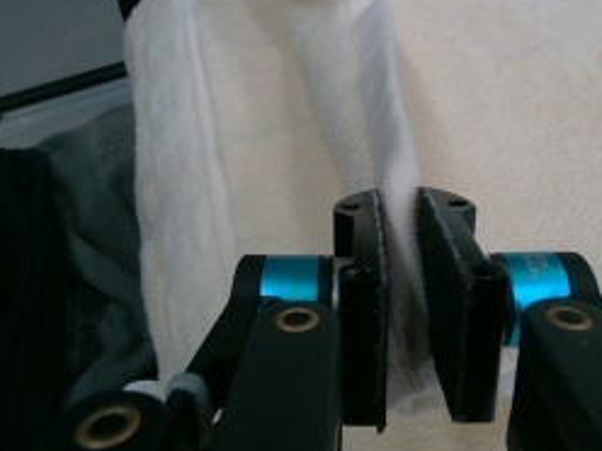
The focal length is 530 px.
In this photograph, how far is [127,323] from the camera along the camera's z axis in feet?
1.07

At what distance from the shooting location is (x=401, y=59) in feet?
0.83

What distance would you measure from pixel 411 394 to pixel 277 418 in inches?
2.45

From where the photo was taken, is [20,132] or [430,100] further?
[20,132]

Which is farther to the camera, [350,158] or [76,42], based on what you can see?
[76,42]

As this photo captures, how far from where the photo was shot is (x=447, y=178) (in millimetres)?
209

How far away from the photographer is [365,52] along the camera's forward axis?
0.18 meters

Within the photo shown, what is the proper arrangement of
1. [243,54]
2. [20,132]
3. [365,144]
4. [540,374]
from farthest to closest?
[20,132]
[243,54]
[365,144]
[540,374]

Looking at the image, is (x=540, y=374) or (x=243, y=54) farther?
(x=243, y=54)

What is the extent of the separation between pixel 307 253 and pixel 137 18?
0.749 feet

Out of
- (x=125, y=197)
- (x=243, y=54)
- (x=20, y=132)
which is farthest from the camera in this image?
(x=20, y=132)

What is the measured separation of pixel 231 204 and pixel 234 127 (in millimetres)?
50

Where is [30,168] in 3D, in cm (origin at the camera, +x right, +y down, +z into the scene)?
(-18.5, -4.0, 37.8)

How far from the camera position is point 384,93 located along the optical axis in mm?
167

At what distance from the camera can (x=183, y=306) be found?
0.668 feet

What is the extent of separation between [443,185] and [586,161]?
5.8cm

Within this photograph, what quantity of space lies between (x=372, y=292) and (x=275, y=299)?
1.5 cm

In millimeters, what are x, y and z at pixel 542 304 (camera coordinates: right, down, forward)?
(33, 11, 70)

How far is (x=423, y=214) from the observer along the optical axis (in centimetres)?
11.3

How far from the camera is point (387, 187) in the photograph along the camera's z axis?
5.33 inches

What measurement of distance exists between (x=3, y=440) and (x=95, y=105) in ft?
4.14

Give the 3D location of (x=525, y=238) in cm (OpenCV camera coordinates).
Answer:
(8.2, 0.5, 18.7)

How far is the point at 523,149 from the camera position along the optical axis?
21.1 centimetres
